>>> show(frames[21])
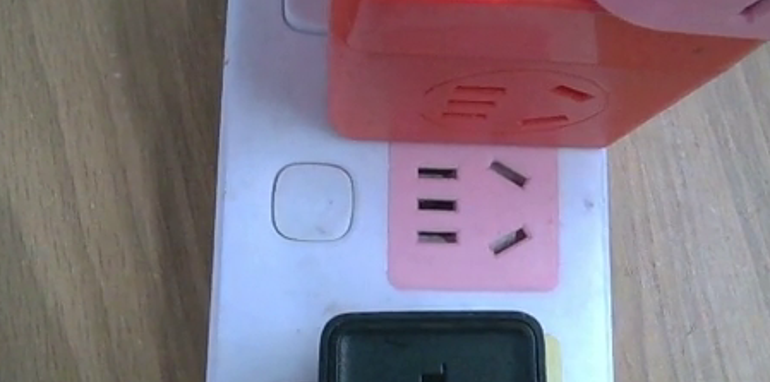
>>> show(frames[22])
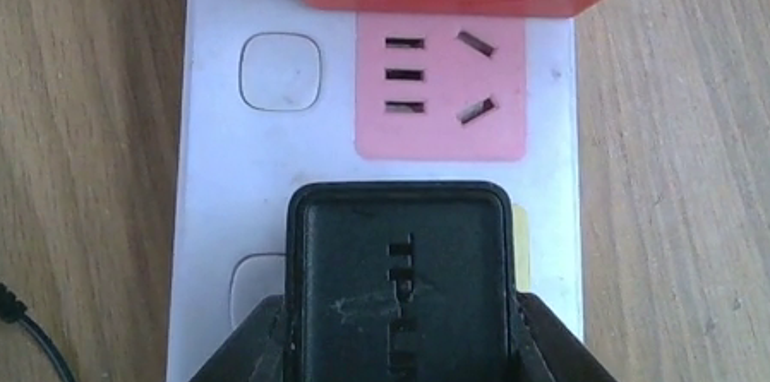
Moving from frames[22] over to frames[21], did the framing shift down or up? up
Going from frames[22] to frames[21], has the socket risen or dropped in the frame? dropped
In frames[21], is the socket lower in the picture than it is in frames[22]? yes
